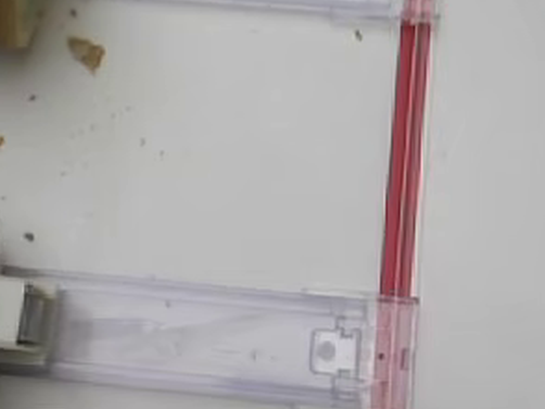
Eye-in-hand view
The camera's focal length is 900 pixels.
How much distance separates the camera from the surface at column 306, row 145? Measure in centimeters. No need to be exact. Around 30 centimeters.
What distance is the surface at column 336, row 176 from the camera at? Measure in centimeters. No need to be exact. Around 30 centimeters.
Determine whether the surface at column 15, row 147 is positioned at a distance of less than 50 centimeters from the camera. Yes.
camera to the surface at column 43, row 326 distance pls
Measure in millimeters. Around 272 millimeters.
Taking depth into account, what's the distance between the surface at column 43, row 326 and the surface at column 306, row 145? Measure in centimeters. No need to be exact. Around 10 centimeters.
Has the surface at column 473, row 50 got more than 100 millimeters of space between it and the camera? Yes.
